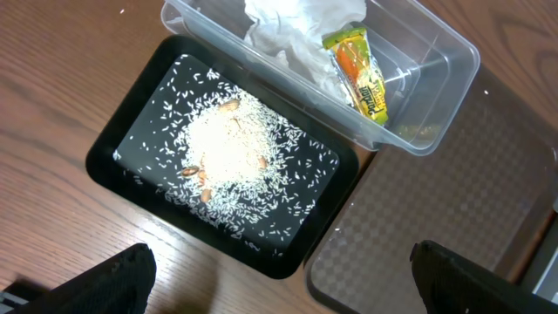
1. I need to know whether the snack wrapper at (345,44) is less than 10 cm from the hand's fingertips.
no
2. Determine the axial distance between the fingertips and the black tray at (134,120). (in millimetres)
249 mm
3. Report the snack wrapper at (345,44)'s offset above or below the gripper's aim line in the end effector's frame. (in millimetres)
45 mm up
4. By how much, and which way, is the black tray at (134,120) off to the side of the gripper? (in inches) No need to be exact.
7 in to the left
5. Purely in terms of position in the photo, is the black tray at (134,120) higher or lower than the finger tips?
higher
